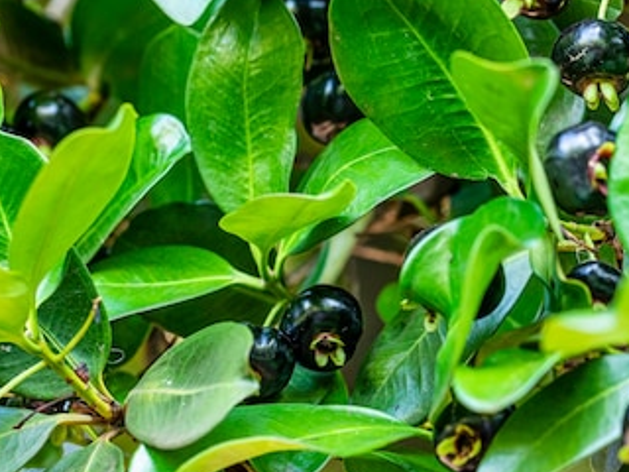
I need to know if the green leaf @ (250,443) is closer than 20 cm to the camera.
No.
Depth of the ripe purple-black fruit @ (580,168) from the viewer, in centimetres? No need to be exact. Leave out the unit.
48
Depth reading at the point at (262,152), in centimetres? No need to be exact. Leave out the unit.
57
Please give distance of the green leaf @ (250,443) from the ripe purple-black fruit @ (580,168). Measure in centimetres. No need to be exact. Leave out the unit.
10
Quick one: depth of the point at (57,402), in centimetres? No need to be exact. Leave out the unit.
54
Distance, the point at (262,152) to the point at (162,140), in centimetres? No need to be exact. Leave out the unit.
3
